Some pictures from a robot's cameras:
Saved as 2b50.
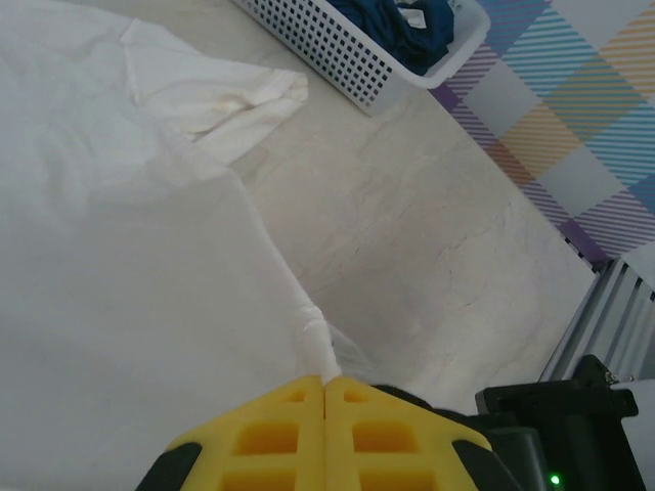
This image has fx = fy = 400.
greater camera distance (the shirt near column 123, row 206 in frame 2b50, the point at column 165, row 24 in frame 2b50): the point at column 165, row 24 in frame 2b50
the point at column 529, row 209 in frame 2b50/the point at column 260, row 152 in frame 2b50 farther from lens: the point at column 529, row 209 in frame 2b50
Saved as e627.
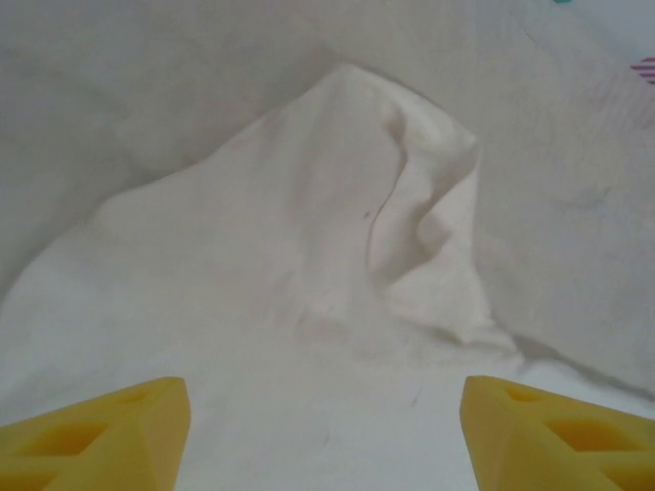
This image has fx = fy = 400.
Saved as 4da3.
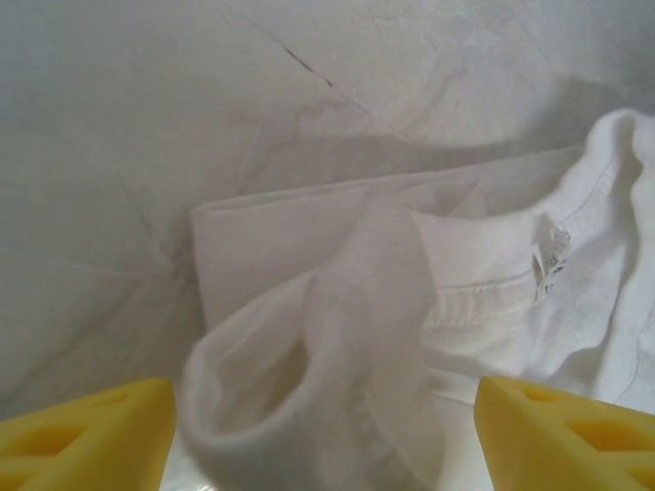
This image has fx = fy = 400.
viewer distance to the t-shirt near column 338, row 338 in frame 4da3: 86mm
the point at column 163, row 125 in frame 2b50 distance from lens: 402mm
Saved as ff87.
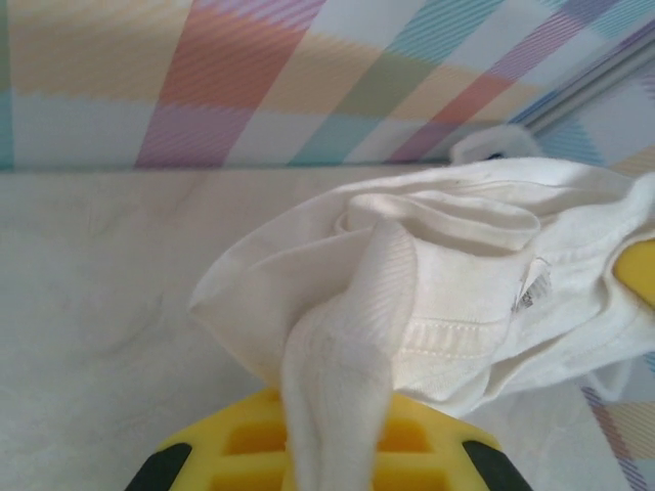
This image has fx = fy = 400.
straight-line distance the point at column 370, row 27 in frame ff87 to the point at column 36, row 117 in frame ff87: 251mm
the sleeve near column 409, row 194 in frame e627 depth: 226mm
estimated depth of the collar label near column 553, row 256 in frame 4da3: 136mm
